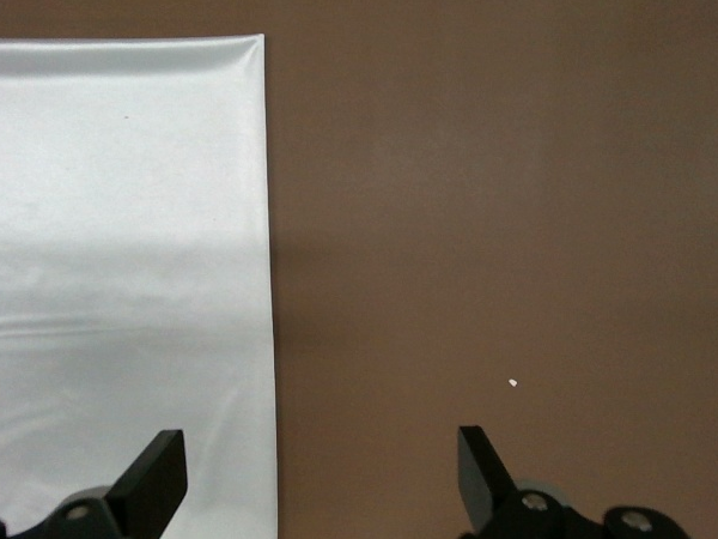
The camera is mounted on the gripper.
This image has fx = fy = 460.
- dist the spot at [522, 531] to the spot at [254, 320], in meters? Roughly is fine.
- 0.48 m
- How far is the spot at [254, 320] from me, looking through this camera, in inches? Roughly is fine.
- 22 in
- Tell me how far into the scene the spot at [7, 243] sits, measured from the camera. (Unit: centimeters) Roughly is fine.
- 53 cm
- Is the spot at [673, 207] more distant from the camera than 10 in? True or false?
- true
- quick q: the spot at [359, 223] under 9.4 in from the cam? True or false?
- false
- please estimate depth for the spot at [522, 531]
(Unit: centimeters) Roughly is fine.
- 10 cm
